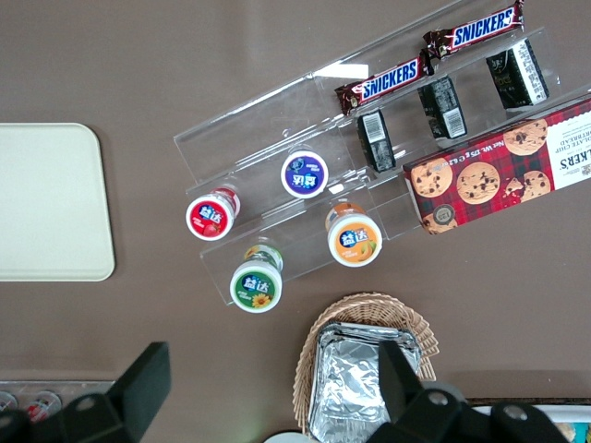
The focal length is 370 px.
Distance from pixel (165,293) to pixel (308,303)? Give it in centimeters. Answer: Around 24.1 centimeters.
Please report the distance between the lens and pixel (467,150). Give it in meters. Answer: Approximately 0.403 meters.
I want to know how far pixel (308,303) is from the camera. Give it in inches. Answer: 24.4 inches.
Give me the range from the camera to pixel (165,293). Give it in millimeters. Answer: Approximately 621 millimeters.
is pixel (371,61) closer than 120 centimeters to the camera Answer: yes
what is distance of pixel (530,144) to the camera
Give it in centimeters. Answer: Estimated at 39.7 centimeters.
